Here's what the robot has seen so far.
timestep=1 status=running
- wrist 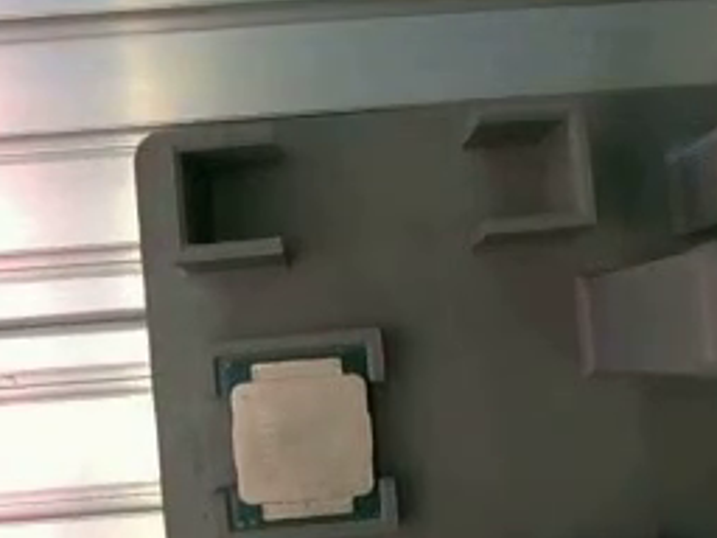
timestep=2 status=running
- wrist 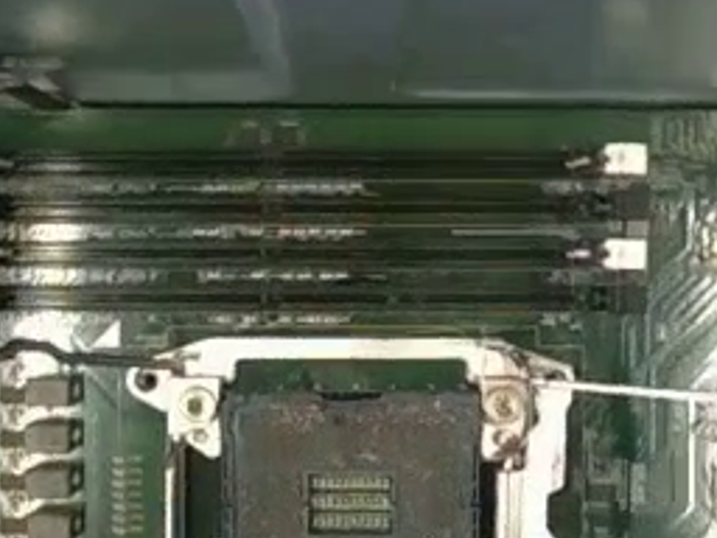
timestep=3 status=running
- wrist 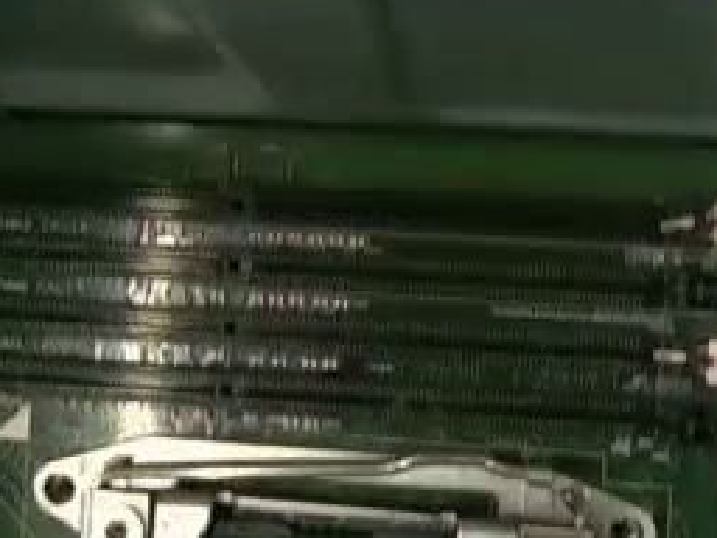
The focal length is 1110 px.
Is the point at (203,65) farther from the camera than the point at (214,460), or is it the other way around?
point at (214,460)

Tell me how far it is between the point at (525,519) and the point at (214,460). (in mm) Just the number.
52

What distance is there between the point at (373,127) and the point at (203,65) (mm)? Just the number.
37

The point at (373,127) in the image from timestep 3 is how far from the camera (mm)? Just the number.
186

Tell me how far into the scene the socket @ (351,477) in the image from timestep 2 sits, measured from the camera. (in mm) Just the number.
255

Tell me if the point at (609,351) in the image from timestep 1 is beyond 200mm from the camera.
Yes

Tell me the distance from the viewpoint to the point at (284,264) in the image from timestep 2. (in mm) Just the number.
258

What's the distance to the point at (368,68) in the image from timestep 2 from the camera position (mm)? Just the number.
220

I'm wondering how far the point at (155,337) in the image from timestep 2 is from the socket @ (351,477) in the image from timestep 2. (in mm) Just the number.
56

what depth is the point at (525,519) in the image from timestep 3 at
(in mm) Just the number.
178

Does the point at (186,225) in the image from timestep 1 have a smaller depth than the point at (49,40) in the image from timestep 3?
No

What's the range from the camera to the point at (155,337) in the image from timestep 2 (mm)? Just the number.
258

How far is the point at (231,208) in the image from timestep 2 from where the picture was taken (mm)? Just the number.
258

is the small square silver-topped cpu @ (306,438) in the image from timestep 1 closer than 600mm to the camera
Yes

